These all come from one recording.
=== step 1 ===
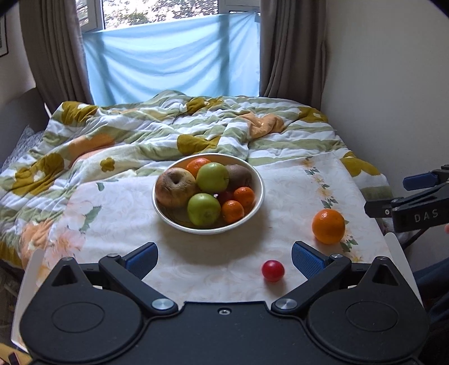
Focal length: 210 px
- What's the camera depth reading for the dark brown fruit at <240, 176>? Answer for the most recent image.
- 36.1 centimeters.
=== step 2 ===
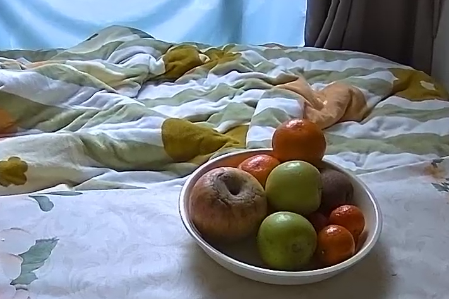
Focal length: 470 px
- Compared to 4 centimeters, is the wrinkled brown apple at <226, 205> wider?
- Yes.
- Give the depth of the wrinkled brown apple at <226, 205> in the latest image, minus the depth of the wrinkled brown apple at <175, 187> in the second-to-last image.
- 8.0 centimeters.
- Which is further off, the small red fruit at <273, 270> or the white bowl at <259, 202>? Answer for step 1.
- The white bowl.
